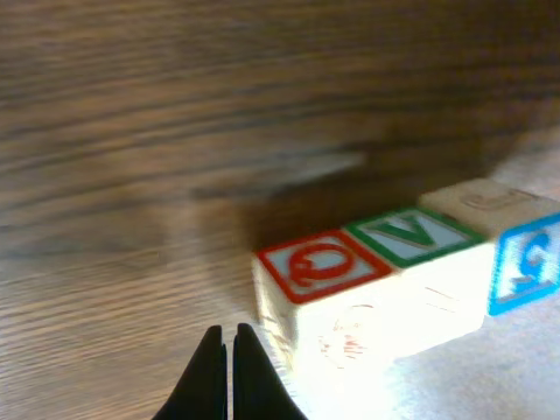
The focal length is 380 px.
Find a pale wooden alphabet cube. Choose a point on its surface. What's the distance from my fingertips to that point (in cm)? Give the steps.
Where the fingertips would meet: at (228, 344), depth ≈ 9.5 cm
Pale wooden alphabet cube: at (529, 223), depth ≈ 10.5 cm
Ahead = object depth - fingertip depth = 10.5 - 9.5 = 1.0 cm
Right of the fingertips ≈ 8.4 cm
Down from the fingertips ≈ -3.0 cm
Distance = sqrt(ahead^2 + right^2 + down^2) = sqrt(1.0^2 + 8.4^2 + (-3.0)^2) = 9.0 cm
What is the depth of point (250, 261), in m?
0.118
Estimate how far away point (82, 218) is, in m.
0.098
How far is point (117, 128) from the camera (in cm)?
9.3
